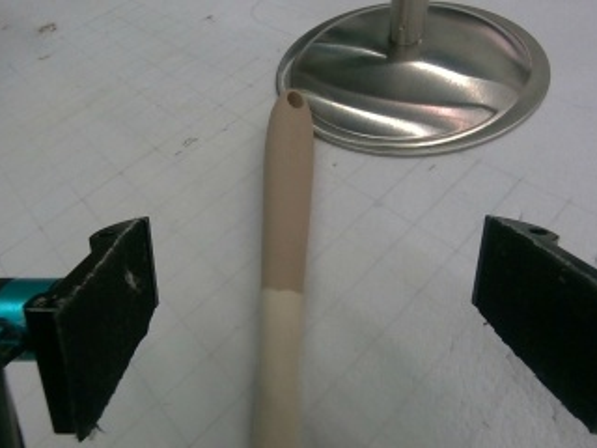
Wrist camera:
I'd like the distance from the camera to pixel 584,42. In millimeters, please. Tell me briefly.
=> Approximately 233 millimetres.
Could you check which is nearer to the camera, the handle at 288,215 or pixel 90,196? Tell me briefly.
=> The handle at 288,215, I think.
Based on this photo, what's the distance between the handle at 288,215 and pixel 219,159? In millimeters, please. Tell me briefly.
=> 64 millimetres
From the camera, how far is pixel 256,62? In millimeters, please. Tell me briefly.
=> The camera is 264 millimetres from pixel 256,62.
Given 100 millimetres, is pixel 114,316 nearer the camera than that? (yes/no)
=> Yes.
